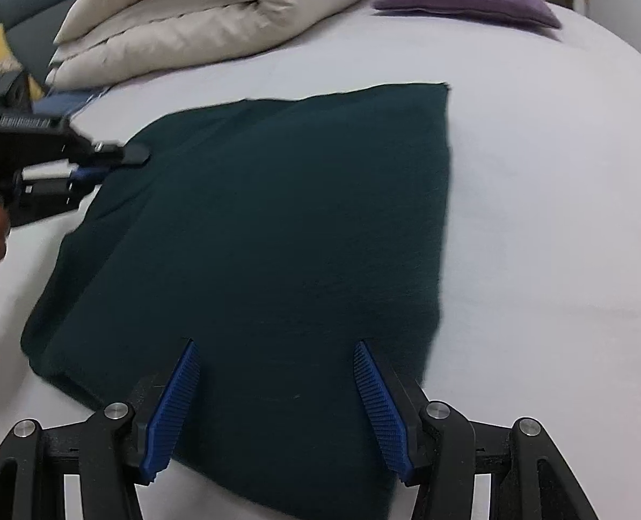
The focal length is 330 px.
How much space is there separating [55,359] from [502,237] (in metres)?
0.299

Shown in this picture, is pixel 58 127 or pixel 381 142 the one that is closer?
pixel 58 127

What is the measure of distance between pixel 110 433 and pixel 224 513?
0.101m

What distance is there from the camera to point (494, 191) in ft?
0.712

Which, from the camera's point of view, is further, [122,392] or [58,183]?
[58,183]

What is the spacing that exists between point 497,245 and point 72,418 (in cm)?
29.9

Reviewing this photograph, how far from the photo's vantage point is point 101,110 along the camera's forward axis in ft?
1.802

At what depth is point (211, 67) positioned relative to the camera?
0.503 m

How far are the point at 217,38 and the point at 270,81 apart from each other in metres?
0.203

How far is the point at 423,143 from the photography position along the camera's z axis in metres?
0.203

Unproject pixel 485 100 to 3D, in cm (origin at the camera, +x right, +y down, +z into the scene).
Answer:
(17.9, -16.6, 29.1)

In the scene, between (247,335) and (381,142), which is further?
(381,142)

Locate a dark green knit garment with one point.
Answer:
(275, 239)

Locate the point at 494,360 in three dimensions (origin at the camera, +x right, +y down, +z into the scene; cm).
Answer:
(9.1, 5.0, 14.9)

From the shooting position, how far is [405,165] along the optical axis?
7.59 inches

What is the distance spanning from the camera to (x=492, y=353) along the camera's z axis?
15.2 cm

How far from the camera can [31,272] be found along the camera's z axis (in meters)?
0.257

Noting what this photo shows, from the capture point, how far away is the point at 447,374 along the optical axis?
5.93 inches

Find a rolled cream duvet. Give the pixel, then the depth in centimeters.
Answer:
(221,3), 46.0 centimeters
